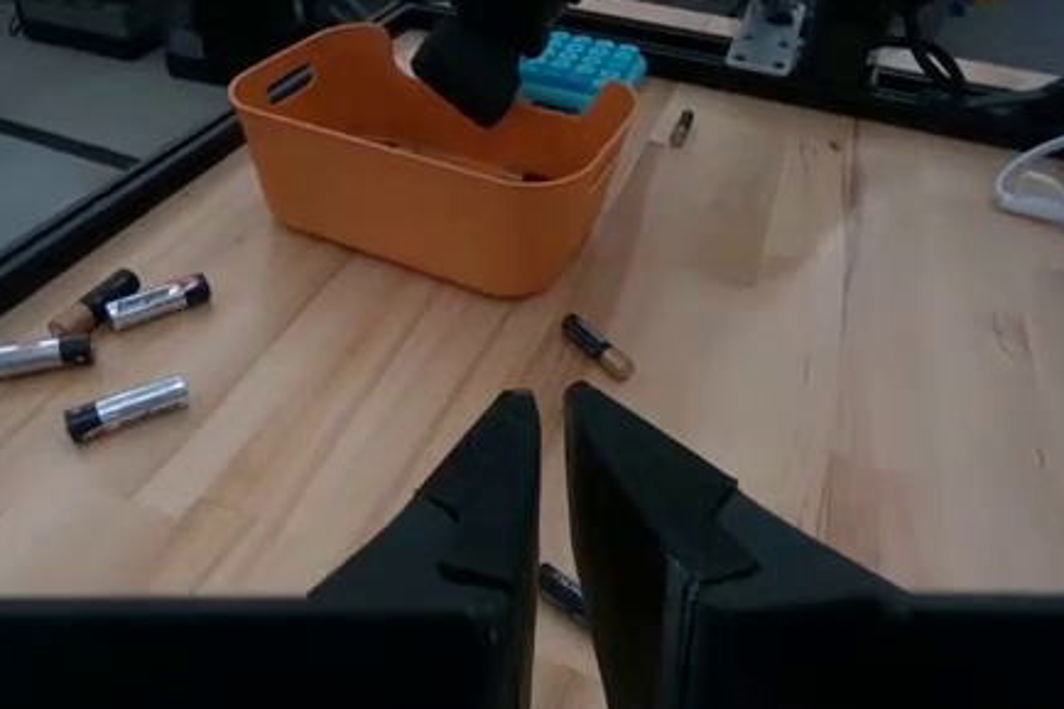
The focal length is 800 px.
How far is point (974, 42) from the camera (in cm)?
288.6
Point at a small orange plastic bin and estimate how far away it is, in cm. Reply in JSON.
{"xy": [391, 180], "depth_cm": 38.9}
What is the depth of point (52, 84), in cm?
252.4
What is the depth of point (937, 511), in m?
0.322
